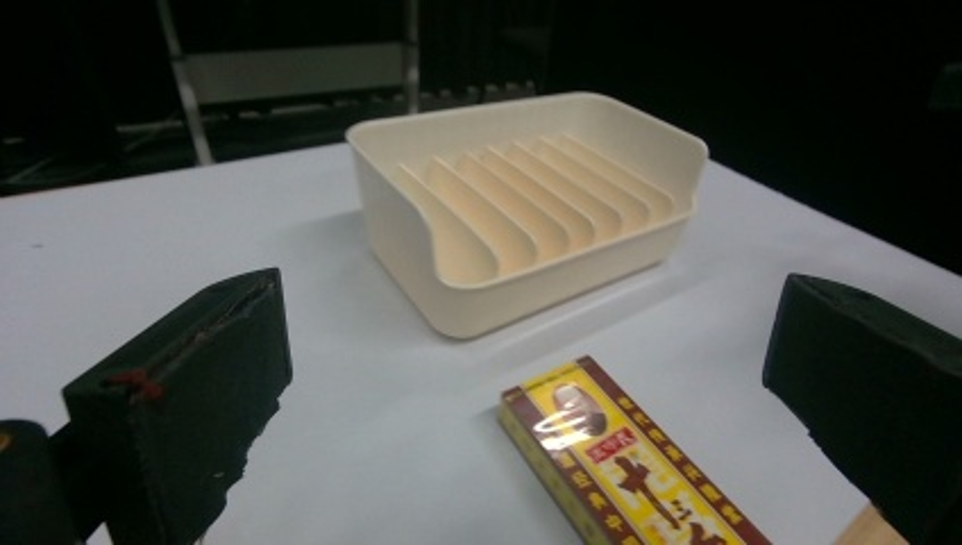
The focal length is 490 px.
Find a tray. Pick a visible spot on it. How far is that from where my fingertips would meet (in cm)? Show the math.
Where the fingertips would meet: pixel (523, 305), depth: about 11.4 cm
Tray: pixel (529, 191), depth: about 35.4 cm
Ahead = object depth - fingertip depth = 35.4 - 11.4 = 24.0 cm
Right of the fingertips: about 2.5 cm
Down from the fingertips: about -6.6 cm
Total distance = sqrt(ahead^2 + right^2 + down^2) = sqrt(24.0^2 + 2.5^2 + (-6.6)^2) = 25.0 cm
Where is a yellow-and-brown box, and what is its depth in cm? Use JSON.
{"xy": [636, 496], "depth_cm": 21.2}
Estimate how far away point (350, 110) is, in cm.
228.2
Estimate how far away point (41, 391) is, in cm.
25.4
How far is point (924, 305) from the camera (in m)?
0.382
